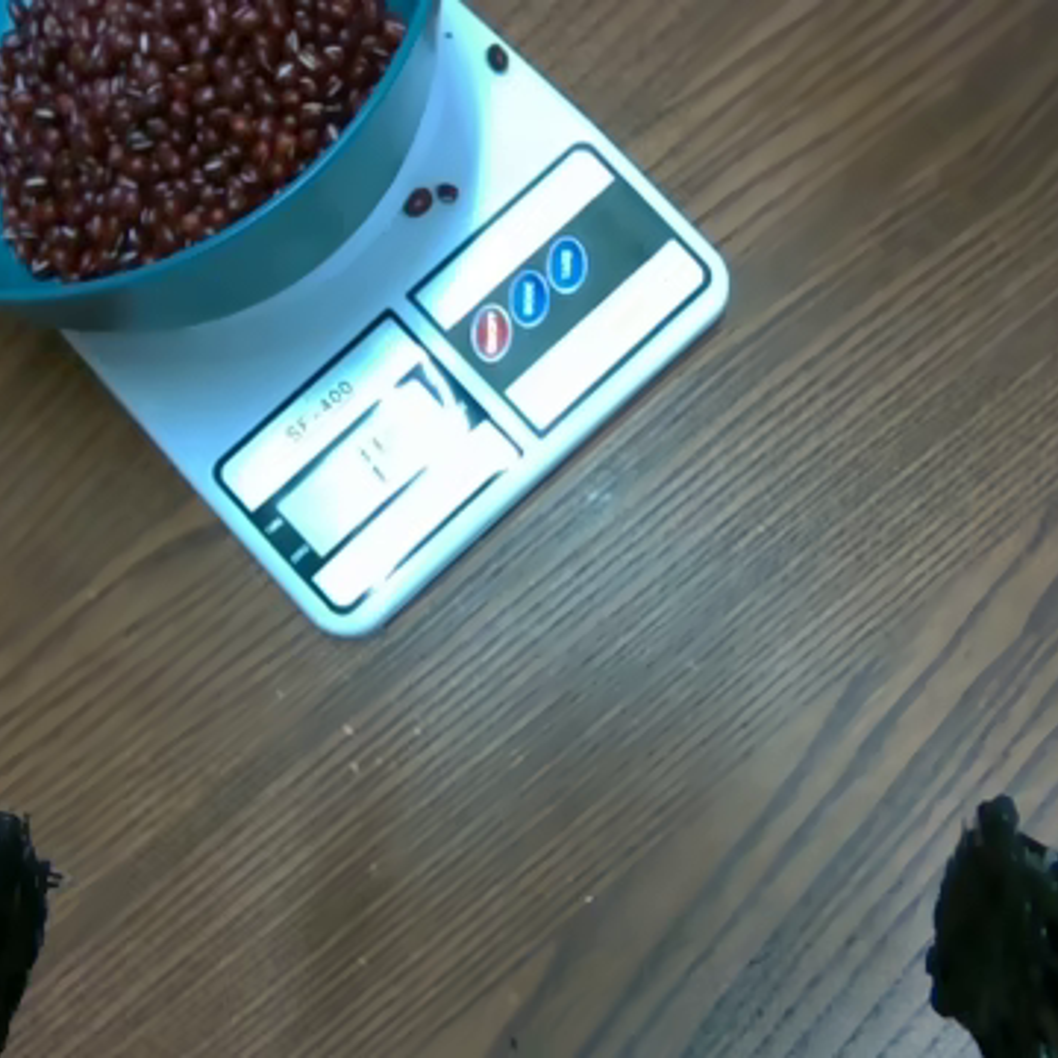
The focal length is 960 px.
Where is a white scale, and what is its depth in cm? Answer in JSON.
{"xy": [368, 409], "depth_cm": 26.5}
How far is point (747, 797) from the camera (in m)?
0.257
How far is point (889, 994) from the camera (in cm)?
24.6
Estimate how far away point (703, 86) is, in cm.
29.4
